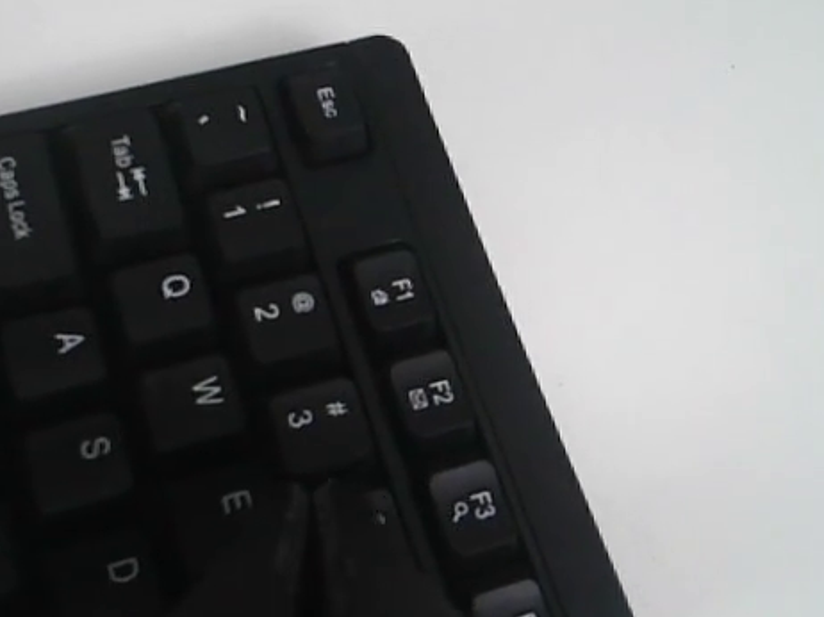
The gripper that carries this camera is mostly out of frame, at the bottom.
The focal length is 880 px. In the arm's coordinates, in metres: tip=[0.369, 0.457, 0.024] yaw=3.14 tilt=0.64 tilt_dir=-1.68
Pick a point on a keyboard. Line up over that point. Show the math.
Keyboard: at (47, 345)
Going straight down, the gripper lands at: (298, 593)
Error right in the image: about -0.041 m
Error up in the image: about 0.038 m
Image right, in the arm's axes = (cos(yaw), sin(yaw)) = (cos(3.14), sin(3.14)) = (-1.000, 0.002)
Image up, in the arm's axes = (-sin(yaw), cos(yaw)) = (-0.002, -1.000)
Move = error right * image right + error up * image up = -0.041 * (-1.000, 0.002) + 0.038 * (-0.002, -1.000) = (0.041, -0.038) m
New position = tip + move = (0.369, 0.457) + (0.041, -0.038) = (0.410, 0.419) m
Length of the move = sqrt(0.041^2 + (-0.038)^2) = 0.056 m
Lined up already (within 0.02 m)? 0.056 >= 0.02, so no
